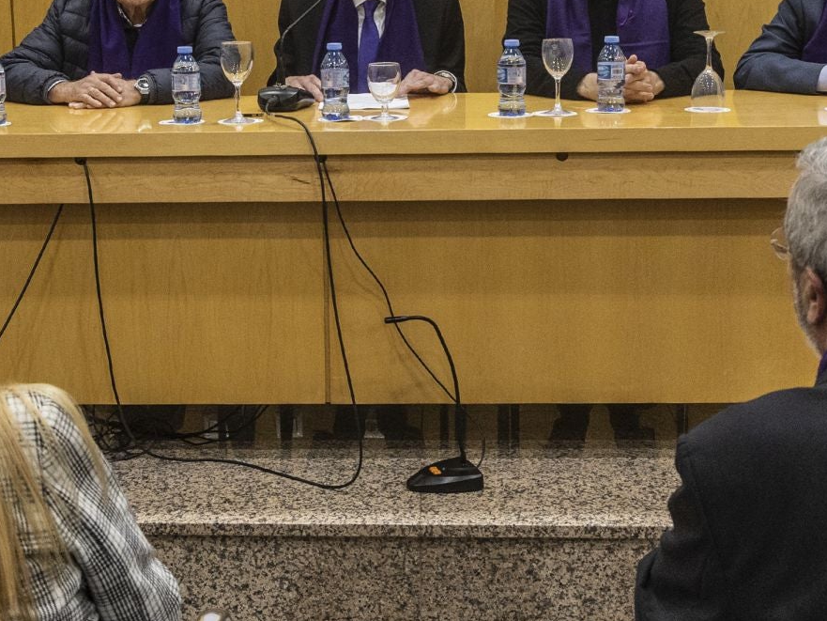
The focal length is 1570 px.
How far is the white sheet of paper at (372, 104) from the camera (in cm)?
359.4
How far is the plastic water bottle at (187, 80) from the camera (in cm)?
334.0
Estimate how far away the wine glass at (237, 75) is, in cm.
334.4
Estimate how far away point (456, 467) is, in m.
3.143
